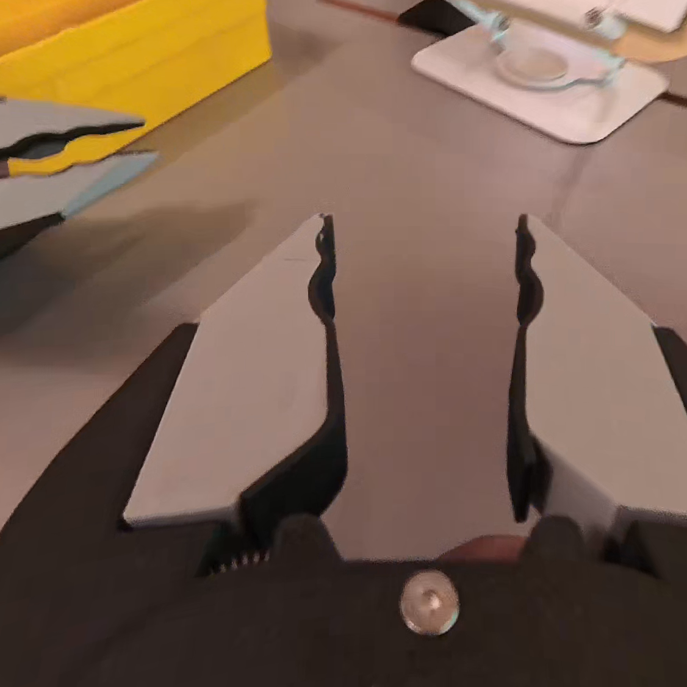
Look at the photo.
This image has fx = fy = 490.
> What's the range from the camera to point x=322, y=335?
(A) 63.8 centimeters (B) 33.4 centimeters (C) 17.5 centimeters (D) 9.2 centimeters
D
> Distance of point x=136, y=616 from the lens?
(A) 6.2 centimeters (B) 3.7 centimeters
A
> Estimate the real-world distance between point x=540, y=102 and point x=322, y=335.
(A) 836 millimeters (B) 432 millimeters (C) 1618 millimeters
B
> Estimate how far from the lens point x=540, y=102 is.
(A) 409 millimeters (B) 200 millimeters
A
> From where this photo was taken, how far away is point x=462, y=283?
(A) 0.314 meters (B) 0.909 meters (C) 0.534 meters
A
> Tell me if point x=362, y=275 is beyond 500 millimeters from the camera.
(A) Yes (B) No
B
